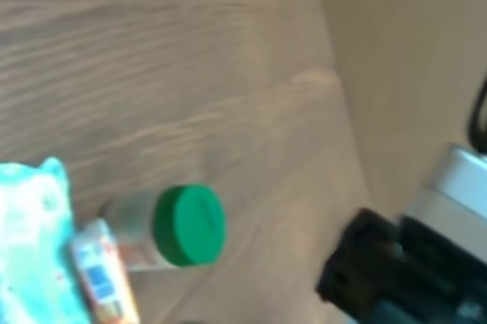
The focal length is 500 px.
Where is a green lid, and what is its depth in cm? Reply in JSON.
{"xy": [189, 215], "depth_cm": 39.0}
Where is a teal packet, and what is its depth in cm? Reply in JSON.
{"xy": [13, 200], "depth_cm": 32.9}
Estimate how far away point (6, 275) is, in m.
0.313
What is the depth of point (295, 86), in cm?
80.6
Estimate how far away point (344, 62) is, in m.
0.968
